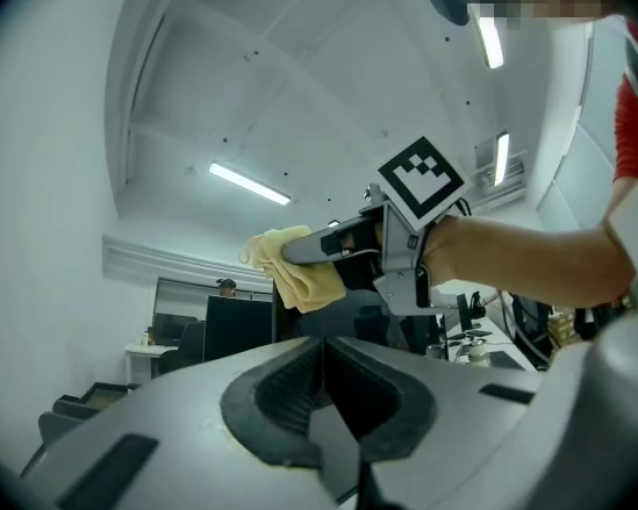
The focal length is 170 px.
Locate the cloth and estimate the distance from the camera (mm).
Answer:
(295, 279), 200 mm

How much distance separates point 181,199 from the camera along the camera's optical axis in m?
2.677

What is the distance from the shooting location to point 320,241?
171mm

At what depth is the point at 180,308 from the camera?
2527 millimetres

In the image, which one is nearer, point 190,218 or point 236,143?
point 236,143

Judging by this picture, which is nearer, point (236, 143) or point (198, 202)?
point (236, 143)

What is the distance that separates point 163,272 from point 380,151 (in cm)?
414.9

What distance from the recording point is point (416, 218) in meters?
0.115

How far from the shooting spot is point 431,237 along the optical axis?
0.134 m

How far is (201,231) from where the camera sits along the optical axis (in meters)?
2.854

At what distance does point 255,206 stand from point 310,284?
3.534 meters

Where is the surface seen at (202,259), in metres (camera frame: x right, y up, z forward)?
(-1.831, -0.088, 2.472)

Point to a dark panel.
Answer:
(346, 321)

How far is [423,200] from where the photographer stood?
0.113 m

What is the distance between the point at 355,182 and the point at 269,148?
166.9cm

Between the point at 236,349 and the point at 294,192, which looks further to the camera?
the point at 294,192

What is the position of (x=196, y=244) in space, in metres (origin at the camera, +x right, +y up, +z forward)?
(-2.170, 0.169, 2.747)

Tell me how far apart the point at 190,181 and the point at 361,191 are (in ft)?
10.586

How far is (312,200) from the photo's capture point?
11.311ft
